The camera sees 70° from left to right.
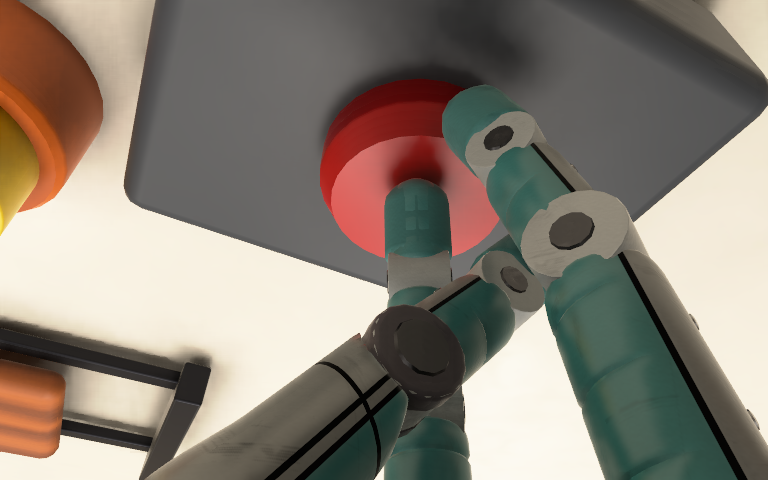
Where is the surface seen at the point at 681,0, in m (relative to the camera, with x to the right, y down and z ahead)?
(0.082, -0.066, 0.150)

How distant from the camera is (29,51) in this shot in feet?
0.55

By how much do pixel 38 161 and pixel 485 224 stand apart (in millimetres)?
143

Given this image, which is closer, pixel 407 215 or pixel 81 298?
pixel 407 215

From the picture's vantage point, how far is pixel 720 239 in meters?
0.24

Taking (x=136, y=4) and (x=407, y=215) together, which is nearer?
(x=407, y=215)

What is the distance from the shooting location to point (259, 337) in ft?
1.02

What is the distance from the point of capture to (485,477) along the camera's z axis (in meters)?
0.46

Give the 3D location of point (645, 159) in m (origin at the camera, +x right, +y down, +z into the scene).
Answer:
(0.072, -0.022, 0.149)

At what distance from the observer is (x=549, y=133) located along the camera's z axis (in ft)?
0.47

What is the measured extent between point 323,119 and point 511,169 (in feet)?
0.23

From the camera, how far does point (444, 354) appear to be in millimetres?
76

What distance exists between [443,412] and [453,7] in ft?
0.28

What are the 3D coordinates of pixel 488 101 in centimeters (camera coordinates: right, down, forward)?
(2.0, -2.7, 10.4)

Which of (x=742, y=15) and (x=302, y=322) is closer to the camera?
(x=742, y=15)

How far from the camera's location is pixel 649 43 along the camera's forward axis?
0.13 meters

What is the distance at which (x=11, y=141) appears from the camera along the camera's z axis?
0.16m

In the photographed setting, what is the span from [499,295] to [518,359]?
0.801ft

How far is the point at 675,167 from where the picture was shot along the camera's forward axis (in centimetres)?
15.1

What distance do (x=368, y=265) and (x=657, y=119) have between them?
0.10m

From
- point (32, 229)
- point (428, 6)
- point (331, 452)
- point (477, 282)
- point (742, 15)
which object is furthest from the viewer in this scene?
point (32, 229)

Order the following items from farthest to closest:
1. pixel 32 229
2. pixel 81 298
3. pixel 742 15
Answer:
pixel 81 298 → pixel 32 229 → pixel 742 15

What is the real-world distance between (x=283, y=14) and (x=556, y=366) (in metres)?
0.27
